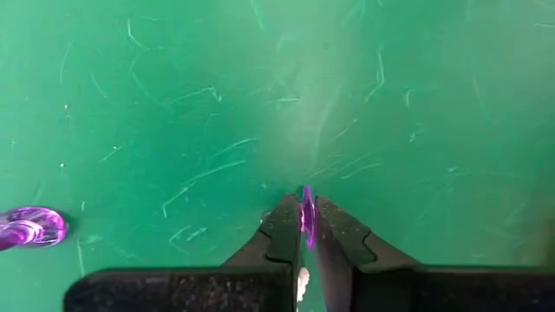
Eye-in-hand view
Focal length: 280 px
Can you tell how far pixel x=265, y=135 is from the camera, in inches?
Roughly 4.2 inches.
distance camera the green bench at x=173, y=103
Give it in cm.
Roughly 10.0 centimeters.
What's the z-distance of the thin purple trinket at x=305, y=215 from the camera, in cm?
Roughly 8.7 centimeters.
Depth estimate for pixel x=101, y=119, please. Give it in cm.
Roughly 9.6 centimeters.
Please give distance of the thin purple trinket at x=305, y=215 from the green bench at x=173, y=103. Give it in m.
Roughly 0.060 meters.
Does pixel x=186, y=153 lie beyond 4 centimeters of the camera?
Yes.
